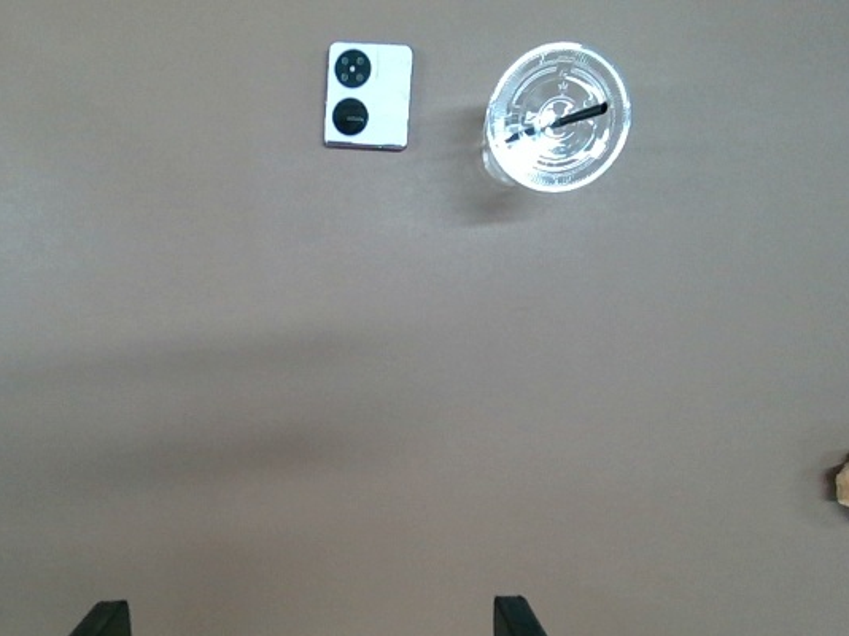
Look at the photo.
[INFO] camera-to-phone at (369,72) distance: 539mm
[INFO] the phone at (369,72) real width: 74mm
